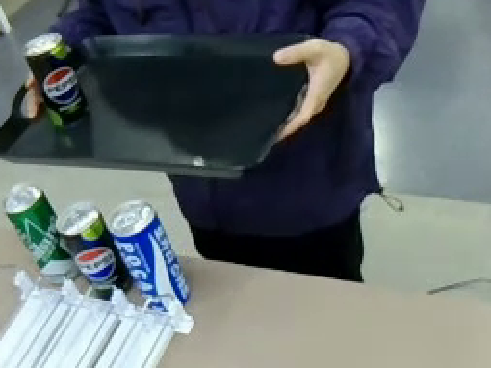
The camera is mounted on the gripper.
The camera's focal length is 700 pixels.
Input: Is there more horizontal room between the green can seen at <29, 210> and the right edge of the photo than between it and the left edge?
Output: yes
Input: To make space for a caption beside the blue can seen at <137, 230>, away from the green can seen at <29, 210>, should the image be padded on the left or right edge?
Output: right
